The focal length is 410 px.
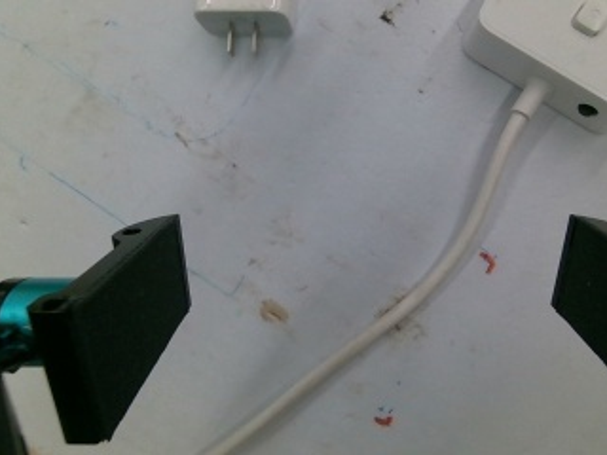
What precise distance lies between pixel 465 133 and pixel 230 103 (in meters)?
0.124

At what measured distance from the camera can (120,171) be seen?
0.768ft

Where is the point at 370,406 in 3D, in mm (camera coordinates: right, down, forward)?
(35, 92, 209)

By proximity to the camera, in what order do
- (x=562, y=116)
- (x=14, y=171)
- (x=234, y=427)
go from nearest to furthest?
1. (x=562, y=116)
2. (x=234, y=427)
3. (x=14, y=171)

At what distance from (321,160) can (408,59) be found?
6.8 centimetres

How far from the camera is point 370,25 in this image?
0.212m

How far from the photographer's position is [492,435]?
7.83 inches

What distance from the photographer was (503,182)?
200 millimetres

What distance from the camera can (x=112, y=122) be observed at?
0.235 meters

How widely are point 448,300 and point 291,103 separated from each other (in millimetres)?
131

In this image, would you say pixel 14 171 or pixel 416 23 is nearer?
pixel 416 23

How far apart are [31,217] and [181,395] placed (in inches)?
5.17

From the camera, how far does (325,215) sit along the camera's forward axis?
0.704 ft

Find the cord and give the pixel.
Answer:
[450,254]

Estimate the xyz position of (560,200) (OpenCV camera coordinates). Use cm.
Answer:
(12.8, -1.4, 19.5)

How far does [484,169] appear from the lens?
0.660 ft

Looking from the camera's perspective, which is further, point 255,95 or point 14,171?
point 14,171

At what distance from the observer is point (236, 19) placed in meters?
0.204
